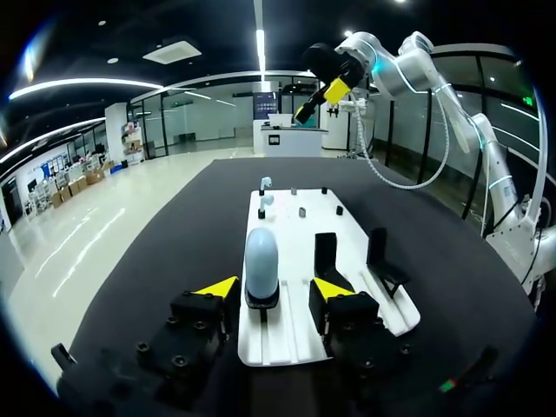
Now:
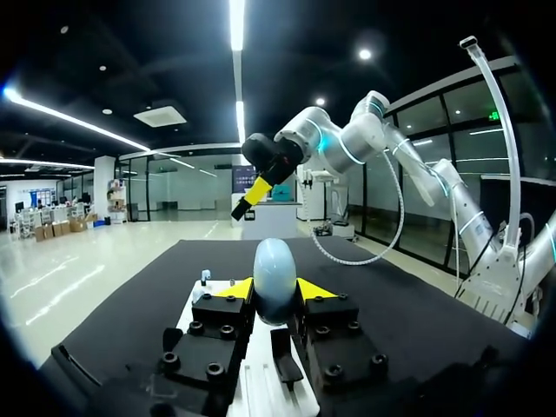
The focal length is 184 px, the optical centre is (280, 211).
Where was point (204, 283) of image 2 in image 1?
[263, 193]
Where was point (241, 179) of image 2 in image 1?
[262, 105]
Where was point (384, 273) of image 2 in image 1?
[427, 200]
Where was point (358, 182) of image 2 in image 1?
[385, 118]
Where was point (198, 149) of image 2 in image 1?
[215, 80]
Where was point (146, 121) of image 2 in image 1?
[157, 59]
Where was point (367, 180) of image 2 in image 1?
[393, 117]
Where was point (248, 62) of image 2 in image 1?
out of view
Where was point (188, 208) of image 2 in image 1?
[207, 138]
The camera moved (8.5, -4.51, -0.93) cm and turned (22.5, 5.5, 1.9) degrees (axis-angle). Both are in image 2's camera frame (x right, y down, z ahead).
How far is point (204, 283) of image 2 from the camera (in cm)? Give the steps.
Same point in image 1: (263, 193)
Lens distortion: too large to triangulate
Estimated depth ≈ 31.9 cm
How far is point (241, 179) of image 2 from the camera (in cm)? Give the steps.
Same point in image 1: (262, 105)
Lens distortion: too large to triangulate
Estimated depth ≈ 409.7 cm
